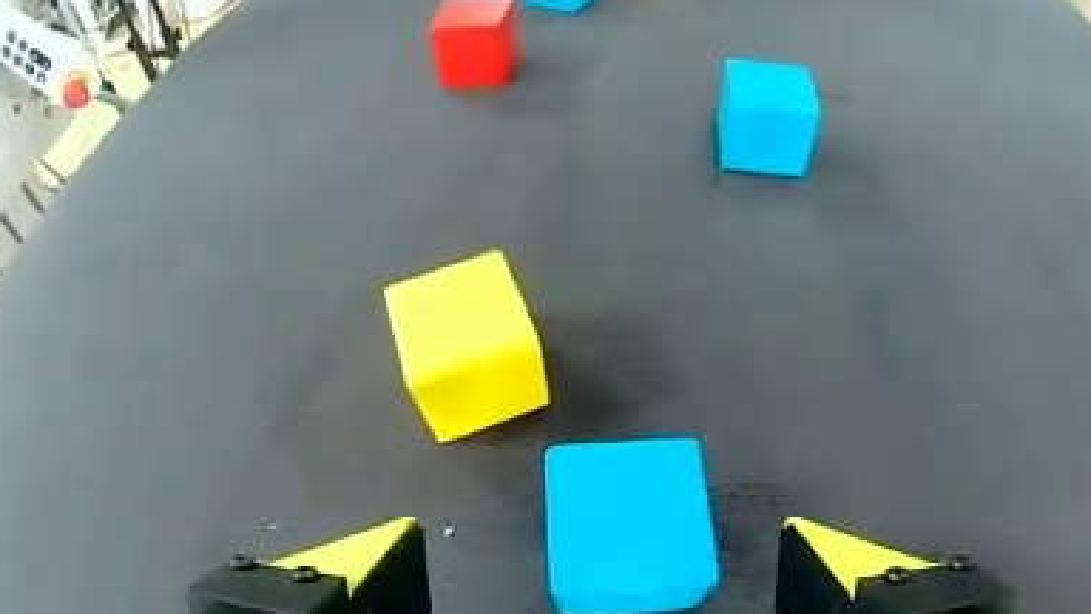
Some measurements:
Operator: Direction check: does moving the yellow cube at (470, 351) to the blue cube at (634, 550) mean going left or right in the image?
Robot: Right.
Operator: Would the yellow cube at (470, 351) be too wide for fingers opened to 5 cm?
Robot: No.
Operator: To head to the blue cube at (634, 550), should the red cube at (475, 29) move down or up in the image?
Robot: Down.
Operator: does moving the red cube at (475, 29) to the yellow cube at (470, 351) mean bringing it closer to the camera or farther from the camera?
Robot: Closer.
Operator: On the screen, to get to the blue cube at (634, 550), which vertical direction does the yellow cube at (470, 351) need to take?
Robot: Down.
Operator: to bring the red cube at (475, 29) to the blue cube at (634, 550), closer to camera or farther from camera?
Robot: Closer.
